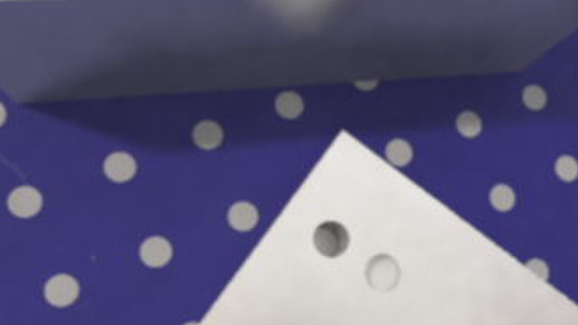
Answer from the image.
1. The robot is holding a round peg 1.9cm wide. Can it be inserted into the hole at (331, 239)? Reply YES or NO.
NO
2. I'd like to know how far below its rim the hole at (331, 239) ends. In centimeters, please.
2.2cm
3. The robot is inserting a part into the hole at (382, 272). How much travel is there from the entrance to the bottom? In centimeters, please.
0.6cm
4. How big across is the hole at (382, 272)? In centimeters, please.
1.3cm
